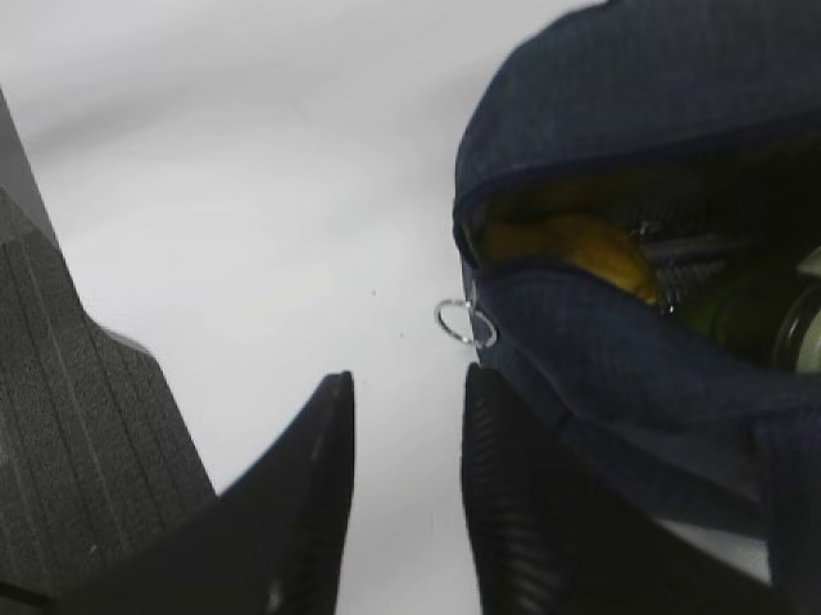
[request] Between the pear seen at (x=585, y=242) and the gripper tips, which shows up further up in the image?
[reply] The pear seen at (x=585, y=242)
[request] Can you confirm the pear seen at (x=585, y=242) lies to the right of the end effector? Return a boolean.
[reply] True
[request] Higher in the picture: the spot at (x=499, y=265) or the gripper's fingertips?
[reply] The spot at (x=499, y=265)
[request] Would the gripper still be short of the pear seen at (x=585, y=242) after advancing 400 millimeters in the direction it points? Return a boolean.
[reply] False
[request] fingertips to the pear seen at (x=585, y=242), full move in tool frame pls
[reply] 88 millimeters to the right, then 32 millimeters down, then 178 millimeters forward
